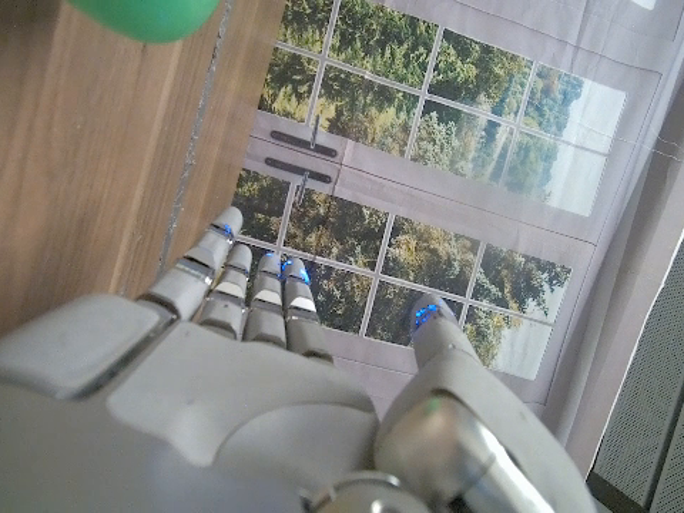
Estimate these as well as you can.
From the viewpoint of this photo, pixel x=657, y=254 is 672 mm away.
In camera coordinates, pixel x=73, y=157 has a depth of 157 mm.
Of pixel x=141, y=80 and pixel x=647, y=358, the camera is closer to pixel x=141, y=80.
The camera sees pixel x=432, y=214 at a depth of 633 mm.
Pixel x=508, y=255 has a depth from the camera of 663 mm.
Pixel x=589, y=452 lies at roughly 697 mm from the camera.
